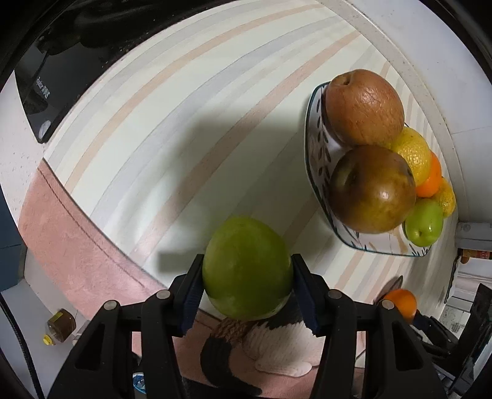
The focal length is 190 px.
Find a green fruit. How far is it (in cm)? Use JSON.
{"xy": [248, 273], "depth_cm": 8.5}
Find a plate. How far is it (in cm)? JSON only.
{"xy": [323, 150], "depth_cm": 13.7}
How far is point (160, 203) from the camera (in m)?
0.120
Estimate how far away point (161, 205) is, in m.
0.120
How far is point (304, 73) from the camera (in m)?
0.147
